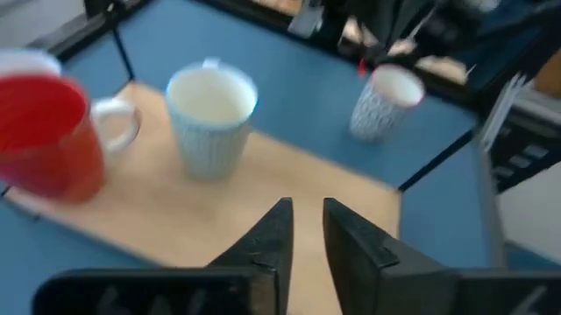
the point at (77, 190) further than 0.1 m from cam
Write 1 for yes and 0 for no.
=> 1
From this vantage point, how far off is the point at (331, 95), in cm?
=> Around 53.4 cm.
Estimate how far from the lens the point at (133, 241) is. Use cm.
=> Depth: 27.4 cm.
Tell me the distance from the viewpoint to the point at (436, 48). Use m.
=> About 0.312 m.
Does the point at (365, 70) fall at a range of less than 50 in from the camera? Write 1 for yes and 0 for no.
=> 1
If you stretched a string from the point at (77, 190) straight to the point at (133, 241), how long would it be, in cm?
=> Just about 6.9 cm.
